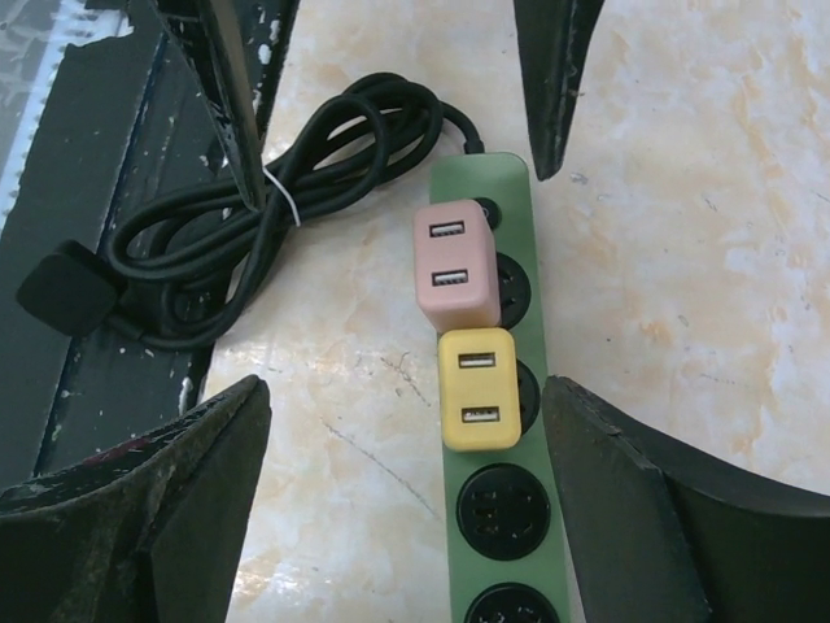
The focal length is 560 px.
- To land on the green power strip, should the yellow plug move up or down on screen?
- up
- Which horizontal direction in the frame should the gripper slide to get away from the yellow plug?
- left
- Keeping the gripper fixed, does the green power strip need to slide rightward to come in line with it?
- no
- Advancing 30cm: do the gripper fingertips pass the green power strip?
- yes
